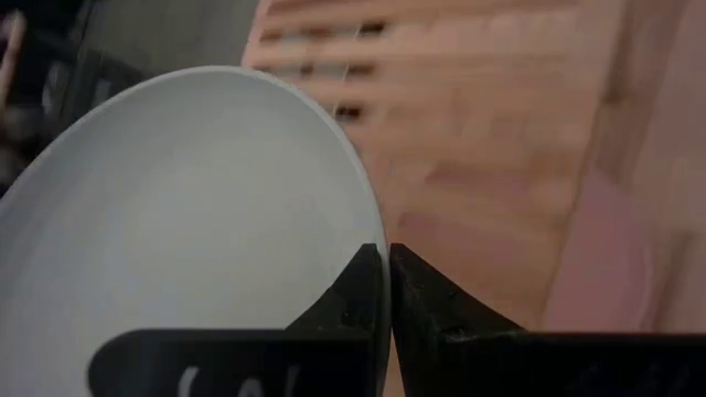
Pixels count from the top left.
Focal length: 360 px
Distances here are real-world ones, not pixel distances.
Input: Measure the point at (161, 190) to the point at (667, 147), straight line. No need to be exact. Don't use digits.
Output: thirty-three centimetres
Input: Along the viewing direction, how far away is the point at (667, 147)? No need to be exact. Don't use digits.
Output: twenty-six centimetres
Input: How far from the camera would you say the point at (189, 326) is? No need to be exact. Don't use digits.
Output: fourteen centimetres
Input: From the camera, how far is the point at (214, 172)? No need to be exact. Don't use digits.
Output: sixteen centimetres
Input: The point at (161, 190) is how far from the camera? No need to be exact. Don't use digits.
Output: sixteen centimetres
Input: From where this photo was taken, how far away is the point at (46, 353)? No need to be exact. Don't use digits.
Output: fifteen centimetres
